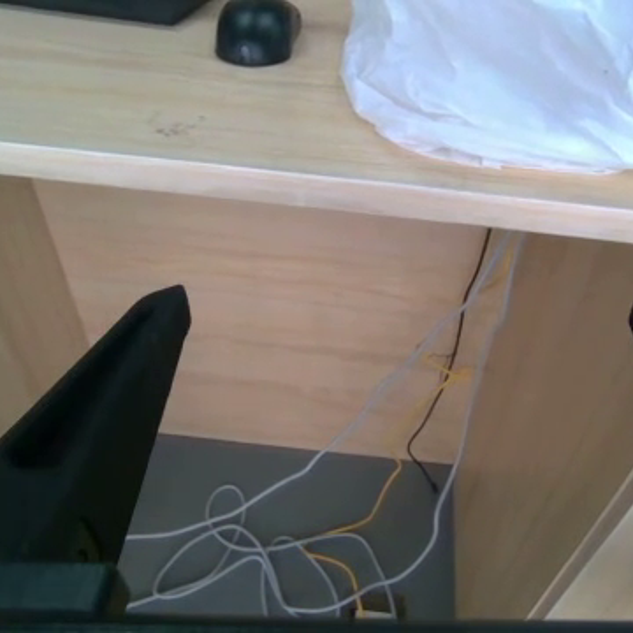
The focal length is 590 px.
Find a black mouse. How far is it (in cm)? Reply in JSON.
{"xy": [245, 29], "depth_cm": 36.9}
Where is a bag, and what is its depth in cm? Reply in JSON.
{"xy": [545, 85], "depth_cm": 28.0}
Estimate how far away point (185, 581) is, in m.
1.059
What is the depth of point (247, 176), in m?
0.266
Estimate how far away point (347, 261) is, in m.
0.891
